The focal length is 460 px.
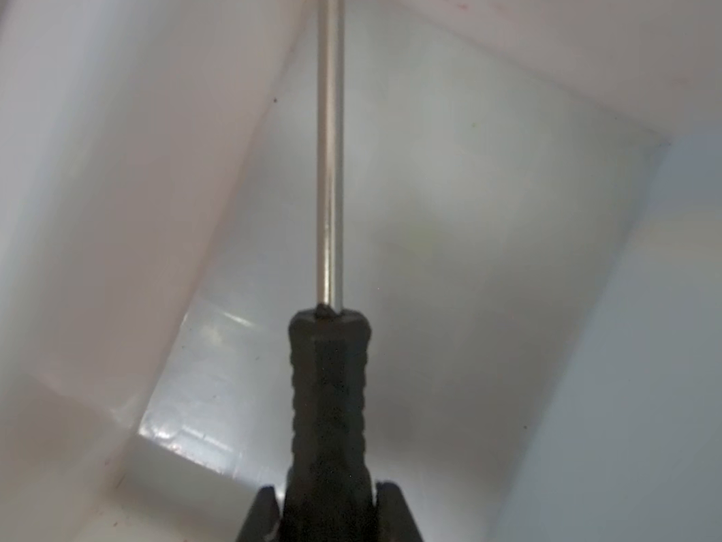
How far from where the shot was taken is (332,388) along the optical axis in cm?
8.7

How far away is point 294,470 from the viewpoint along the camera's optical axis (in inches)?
3.44

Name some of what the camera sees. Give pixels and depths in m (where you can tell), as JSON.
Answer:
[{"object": "bin", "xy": [87, 204]}, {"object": "screwdriver", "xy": [327, 401], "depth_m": 0.087}]

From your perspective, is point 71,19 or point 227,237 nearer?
point 71,19

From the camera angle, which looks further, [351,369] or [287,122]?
[287,122]

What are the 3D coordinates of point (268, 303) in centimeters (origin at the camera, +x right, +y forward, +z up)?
(-2.6, 12.5, -0.8)

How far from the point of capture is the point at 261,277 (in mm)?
124

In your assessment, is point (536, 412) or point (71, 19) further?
point (536, 412)

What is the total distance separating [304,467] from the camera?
86 millimetres

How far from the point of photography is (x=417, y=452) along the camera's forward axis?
131mm

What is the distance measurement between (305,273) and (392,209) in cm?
2.9

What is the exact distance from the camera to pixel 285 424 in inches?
5.05

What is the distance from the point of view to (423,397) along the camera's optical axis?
0.428 feet

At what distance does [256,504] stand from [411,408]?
55mm

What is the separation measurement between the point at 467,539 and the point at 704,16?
4.99 inches

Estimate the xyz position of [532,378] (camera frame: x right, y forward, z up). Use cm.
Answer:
(4.7, 13.1, -2.7)

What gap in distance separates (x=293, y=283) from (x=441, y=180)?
0.157 feet

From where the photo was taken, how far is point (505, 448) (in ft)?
0.434
